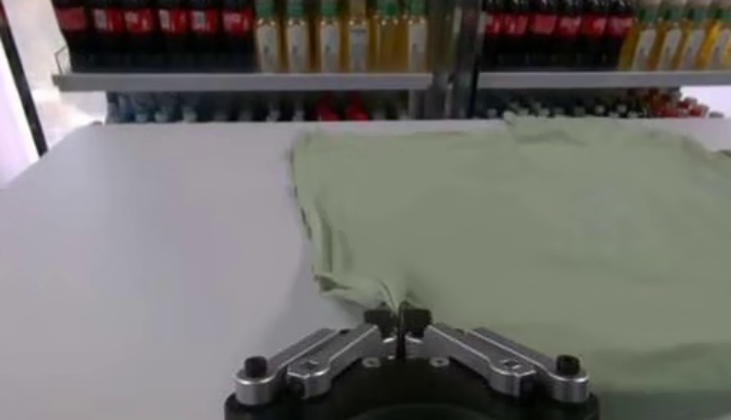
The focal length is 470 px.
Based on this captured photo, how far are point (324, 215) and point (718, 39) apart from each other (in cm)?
135.0

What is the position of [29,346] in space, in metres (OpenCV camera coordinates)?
(-0.218, 0.088, 0.305)

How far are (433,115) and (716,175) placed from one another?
729mm

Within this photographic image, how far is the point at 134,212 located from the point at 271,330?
0.21 meters

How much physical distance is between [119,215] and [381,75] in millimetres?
837

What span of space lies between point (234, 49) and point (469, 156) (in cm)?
77.7

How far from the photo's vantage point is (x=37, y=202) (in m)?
0.45

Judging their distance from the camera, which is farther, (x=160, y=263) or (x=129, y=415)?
(x=160, y=263)

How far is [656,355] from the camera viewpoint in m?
0.30

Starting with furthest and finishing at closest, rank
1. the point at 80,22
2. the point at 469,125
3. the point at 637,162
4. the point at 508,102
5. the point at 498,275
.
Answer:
the point at 508,102, the point at 80,22, the point at 469,125, the point at 637,162, the point at 498,275

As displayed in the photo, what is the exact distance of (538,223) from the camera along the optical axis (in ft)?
1.44

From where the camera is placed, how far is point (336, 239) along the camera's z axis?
1.363ft

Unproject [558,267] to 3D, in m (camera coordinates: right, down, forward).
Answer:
(0.159, 0.047, 0.385)

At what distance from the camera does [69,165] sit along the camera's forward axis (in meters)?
0.52

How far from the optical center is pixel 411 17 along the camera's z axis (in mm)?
1129

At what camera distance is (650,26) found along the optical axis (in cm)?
120.4

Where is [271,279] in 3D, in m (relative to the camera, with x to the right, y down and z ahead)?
(-0.074, 0.054, 0.372)

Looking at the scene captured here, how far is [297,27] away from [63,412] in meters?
0.99

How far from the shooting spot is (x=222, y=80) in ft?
3.63

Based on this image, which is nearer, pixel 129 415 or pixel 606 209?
pixel 129 415

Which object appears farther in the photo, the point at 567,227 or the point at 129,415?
the point at 567,227

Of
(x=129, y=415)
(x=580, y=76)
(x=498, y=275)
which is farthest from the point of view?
(x=580, y=76)

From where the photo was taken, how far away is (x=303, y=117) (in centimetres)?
130.1
